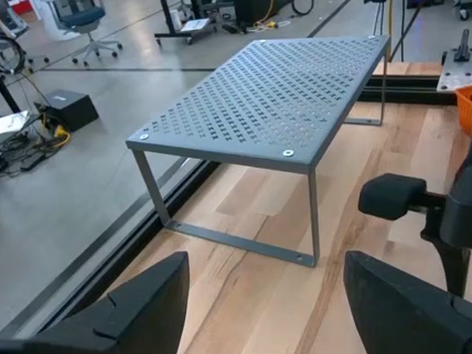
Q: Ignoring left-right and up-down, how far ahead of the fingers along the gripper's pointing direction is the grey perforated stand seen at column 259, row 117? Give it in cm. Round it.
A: 29 cm
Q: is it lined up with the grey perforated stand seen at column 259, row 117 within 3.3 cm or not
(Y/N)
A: Y
